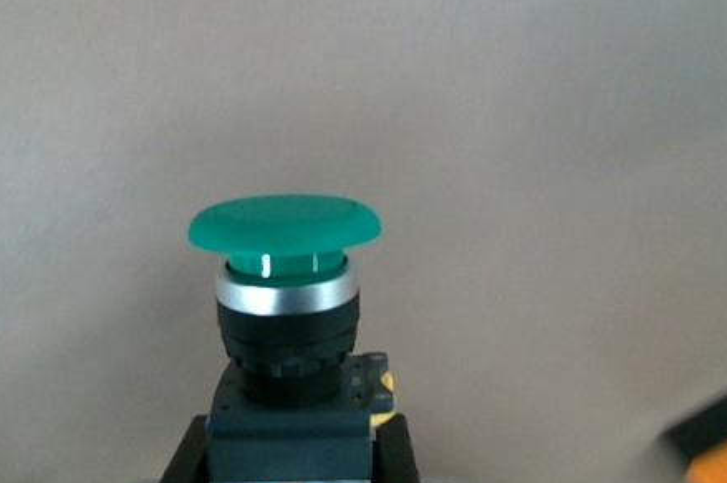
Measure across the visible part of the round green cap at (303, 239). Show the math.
True span ~ 3.8 cm
Edges: (189, 239), (371, 239)
Span in the image = 371 - 189 = 182 px
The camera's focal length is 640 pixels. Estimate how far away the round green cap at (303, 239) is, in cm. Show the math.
Depth = focal length * true span / span in the image = 640 * 3.8 / 182 = 13.4 cm
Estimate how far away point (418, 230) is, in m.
0.330
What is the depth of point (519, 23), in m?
0.299
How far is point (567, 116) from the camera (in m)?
0.311
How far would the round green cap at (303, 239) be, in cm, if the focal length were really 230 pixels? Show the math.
Depth = focal length * true span / span in the image = 230 * 3.8 / 182 = 4.8 cm
